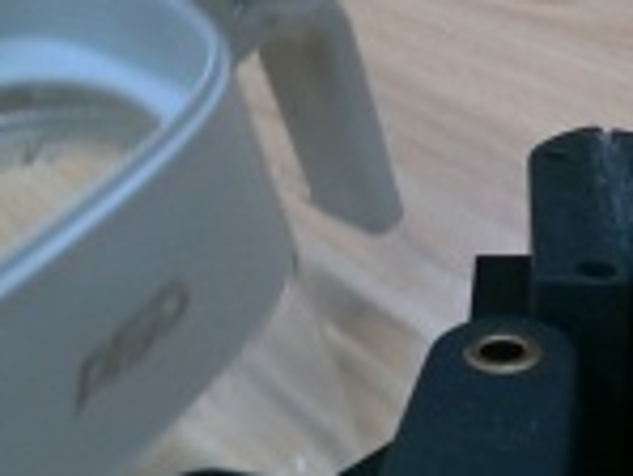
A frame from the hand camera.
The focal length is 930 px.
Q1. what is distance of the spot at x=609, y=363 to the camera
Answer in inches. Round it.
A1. Close to 3 in.

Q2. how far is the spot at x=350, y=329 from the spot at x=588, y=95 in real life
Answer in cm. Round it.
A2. My estimate is 10 cm.

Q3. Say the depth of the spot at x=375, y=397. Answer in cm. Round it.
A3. Looks like 21 cm.

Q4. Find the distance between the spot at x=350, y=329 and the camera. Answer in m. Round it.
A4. About 0.22 m from the camera.

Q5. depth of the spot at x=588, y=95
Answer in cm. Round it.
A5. Depth: 26 cm.

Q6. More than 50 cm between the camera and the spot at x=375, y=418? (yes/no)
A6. no

